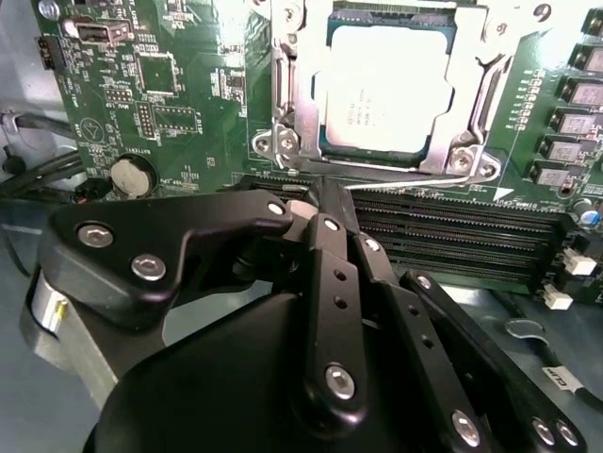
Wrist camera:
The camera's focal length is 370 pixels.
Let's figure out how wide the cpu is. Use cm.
4.4 cm
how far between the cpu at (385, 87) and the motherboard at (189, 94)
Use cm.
8.2 cm
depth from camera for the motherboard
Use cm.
15.8 cm
